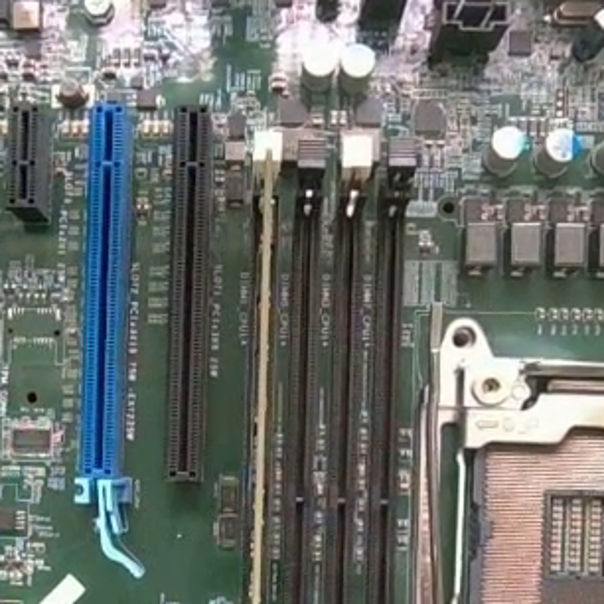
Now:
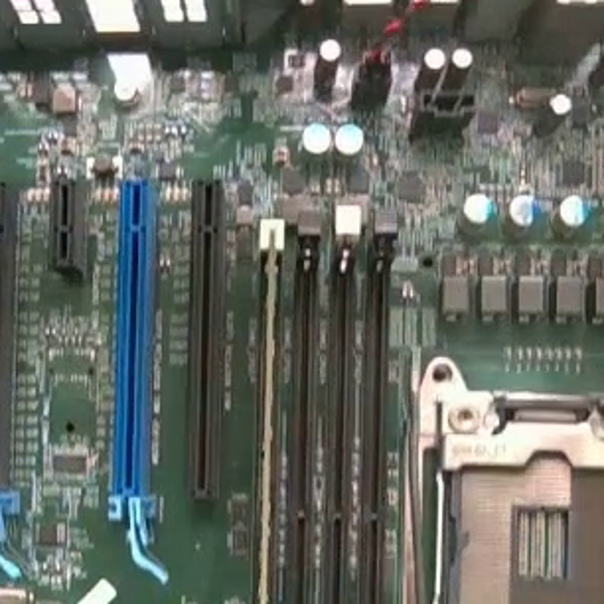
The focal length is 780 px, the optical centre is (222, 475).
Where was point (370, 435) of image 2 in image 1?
[380, 407]
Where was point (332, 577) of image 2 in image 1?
[335, 572]
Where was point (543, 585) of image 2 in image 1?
[579, 583]
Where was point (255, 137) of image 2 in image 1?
[248, 60]
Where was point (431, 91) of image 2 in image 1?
[455, 2]
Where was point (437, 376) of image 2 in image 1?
[458, 339]
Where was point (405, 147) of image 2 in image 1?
[423, 71]
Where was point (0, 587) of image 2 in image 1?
out of view
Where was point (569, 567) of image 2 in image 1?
out of view
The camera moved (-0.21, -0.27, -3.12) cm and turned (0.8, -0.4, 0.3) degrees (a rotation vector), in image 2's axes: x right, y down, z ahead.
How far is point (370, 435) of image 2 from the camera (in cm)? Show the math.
In image 1: (380, 407)
Lens distortion: small
Without the rotation = (380, 407) rotated by (-0.8, 0.4, -0.3) degrees = (385, 417)
Disparity in y = 417 - 435 = -18 px
Pixels from centre = 417 - 475 = -58 px
Depth = (focal length * move down - pixels from centre * move ahead) / disparity = (780 * (-0.27) - (-58) * (-3.12)) / (-18) = (-210.6 - 180.96) / (-18) = -391.56 / (-18) = 21.8 cm
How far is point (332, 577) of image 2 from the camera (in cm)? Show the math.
In image 1: (335, 572)
Lens distortion: small
Without the rotation = (335, 572) rotated by (-0.8, 0.4, -0.3) degrees = (341, 583)
Disparity in x = 341 - 332 = 9 px, too small to triangulate
Depth: about 21.9 cm
